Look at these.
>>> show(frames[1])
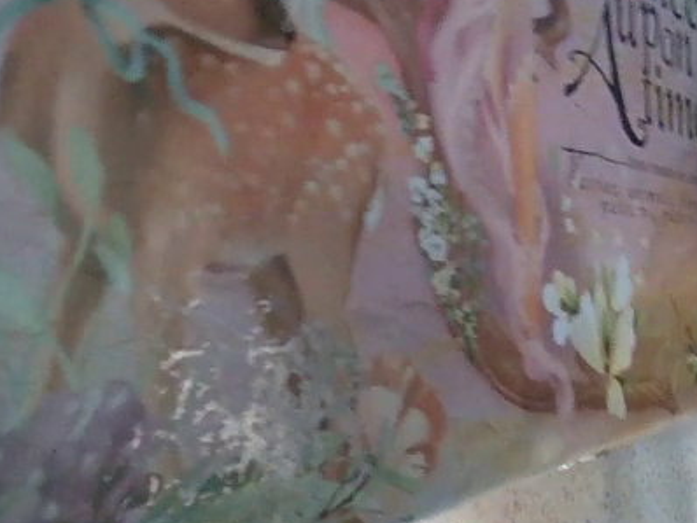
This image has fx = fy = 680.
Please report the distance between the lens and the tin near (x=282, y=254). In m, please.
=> Close to 0.077 meters.
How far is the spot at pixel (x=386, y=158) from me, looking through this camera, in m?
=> Maybe 0.090 meters.
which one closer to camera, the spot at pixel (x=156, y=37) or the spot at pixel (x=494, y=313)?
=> The spot at pixel (x=156, y=37), it seems.
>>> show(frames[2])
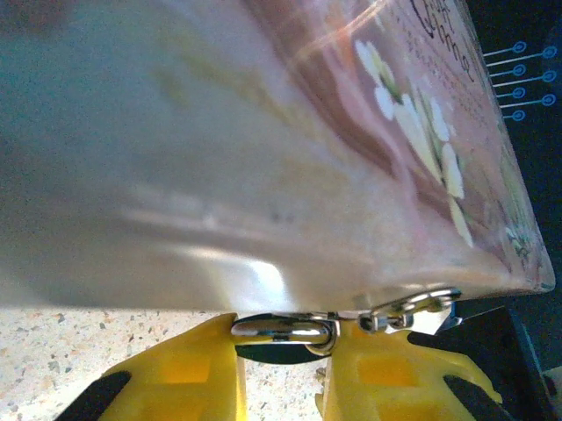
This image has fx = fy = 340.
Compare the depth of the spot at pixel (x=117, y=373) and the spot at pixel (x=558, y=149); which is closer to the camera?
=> The spot at pixel (x=117, y=373) is the nearer one.
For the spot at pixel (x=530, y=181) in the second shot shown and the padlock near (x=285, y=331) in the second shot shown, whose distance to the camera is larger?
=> The farther one is the spot at pixel (x=530, y=181) in the second shot shown.
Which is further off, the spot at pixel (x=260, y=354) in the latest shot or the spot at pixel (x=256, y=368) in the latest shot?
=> The spot at pixel (x=256, y=368) in the latest shot is the farther one.
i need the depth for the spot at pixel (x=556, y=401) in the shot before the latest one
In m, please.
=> About 0.117 meters.
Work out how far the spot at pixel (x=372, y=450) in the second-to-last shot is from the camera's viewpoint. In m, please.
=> Estimated at 0.084 meters.
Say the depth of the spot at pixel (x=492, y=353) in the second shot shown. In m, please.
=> That's 0.152 meters.
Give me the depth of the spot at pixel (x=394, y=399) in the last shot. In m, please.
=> Estimated at 0.057 meters.
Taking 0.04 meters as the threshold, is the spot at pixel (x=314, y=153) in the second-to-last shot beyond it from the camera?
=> yep
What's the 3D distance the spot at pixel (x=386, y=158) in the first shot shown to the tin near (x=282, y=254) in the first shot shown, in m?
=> Just about 0.022 meters.
